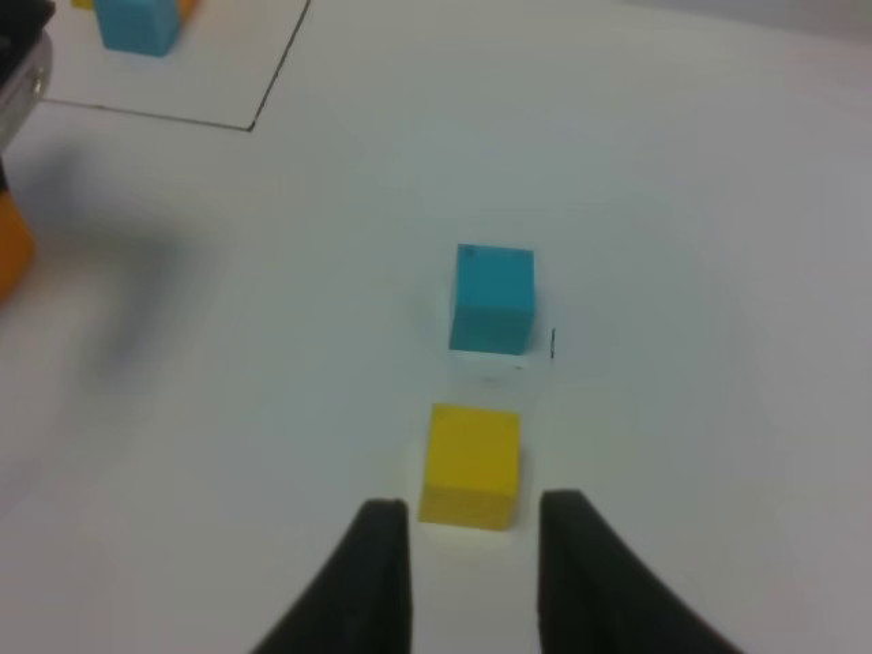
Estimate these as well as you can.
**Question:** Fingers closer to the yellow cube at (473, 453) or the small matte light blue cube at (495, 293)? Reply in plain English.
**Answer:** Between the yellow cube at (473, 453) and the small matte light blue cube at (495, 293), the end-of-arm tool is nearest to the yellow cube.

